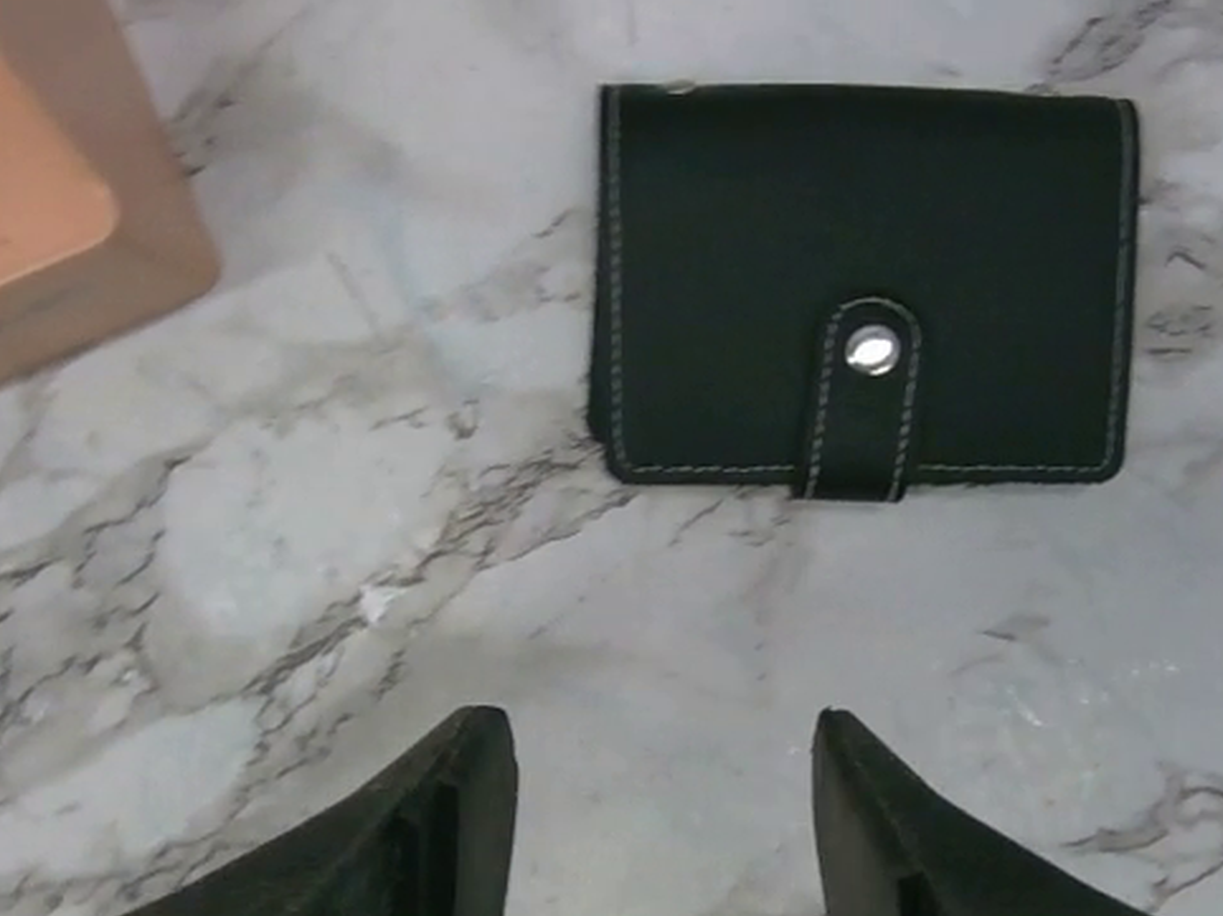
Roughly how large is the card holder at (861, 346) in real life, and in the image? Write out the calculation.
Actual size ~ 10.4 cm
Edge pixels: (596, 283), (1131, 302)
Size in pixels = sqrt((1131 - 596)**2 + (302 - 283)**2) = 535 px
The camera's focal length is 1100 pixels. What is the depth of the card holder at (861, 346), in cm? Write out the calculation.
Depth = focal length * actual size / size in pixels = 1100 * 10.4 / 535 = 21.4 cm
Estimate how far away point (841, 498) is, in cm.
21.8
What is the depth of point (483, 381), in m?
0.231
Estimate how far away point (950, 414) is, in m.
0.214
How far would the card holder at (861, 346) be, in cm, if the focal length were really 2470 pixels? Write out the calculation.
Depth = focal length * actual size / size in pixels = 2470 * 10.4 / 535 = 48.0 cm
